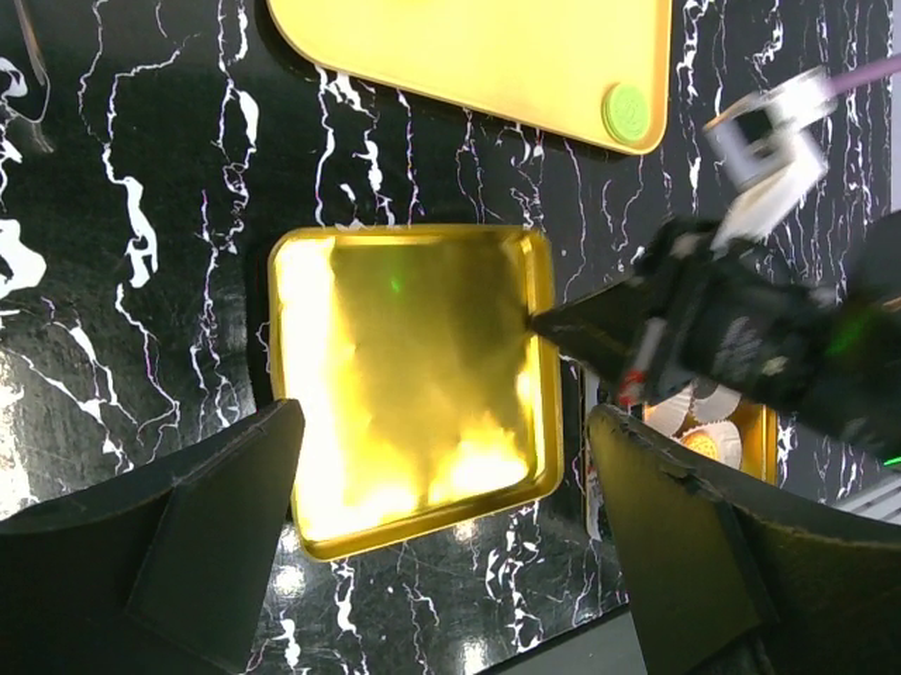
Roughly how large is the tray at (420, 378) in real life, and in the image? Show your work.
Real size ≈ 18.5 cm
Opposite edges: (404, 230), (426, 531)
Size in the image = √((426 − 404)² + (531 − 230)²) = 302 px
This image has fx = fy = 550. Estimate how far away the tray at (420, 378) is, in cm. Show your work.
Depth = focal length × real size ÷ size in the image = 550 × 18.5 ÷ 302 = 33.7 cm
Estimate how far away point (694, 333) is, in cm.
26.8
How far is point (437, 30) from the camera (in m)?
0.339
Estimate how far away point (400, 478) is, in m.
0.335
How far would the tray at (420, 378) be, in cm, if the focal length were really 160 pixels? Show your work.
Depth = focal length × real size ÷ size in the image = 160 × 18.5 ÷ 302 = 9.8 cm
